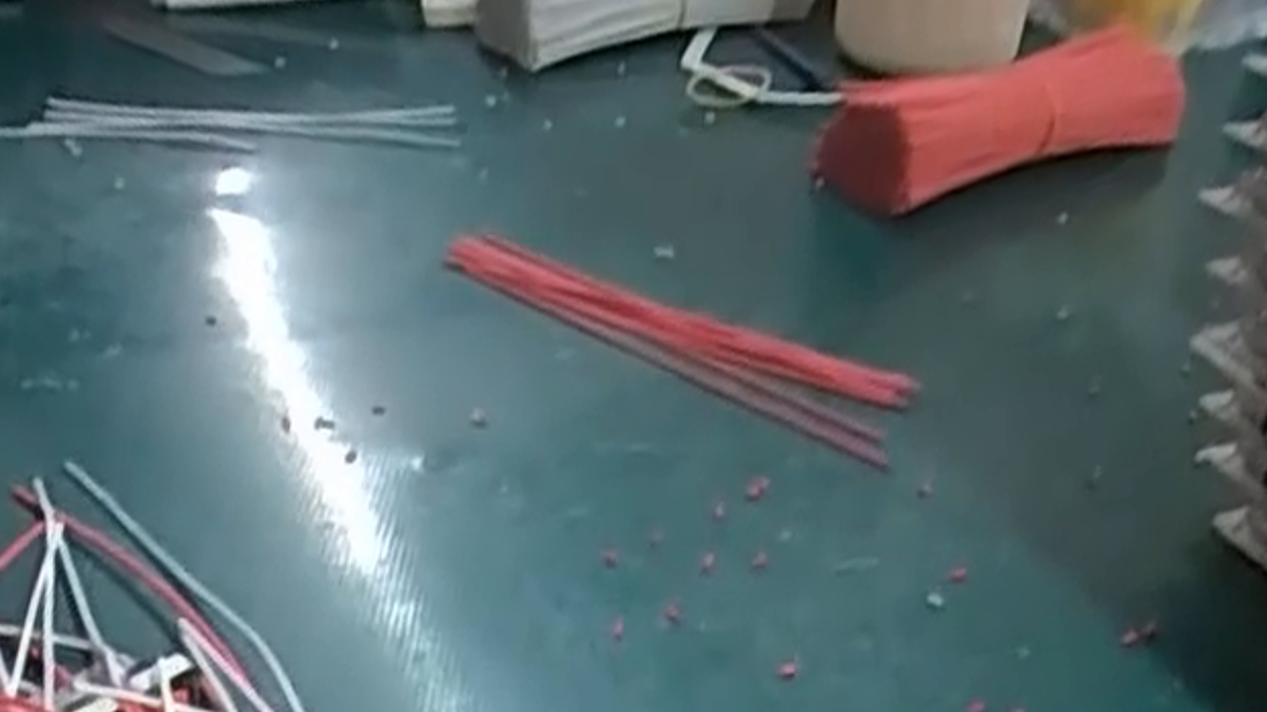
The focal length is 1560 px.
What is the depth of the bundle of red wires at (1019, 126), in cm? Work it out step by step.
Opposite edges: (815, 163), (1184, 79)
True size ≈ 11.7 cm
Size in pixels = √((1184 - 815)² + (163 - 79)²) = 378 px
Distance from the camera = focal length · true size / size in pixels = 1560 · 11.7 / 378 = 48.3 cm
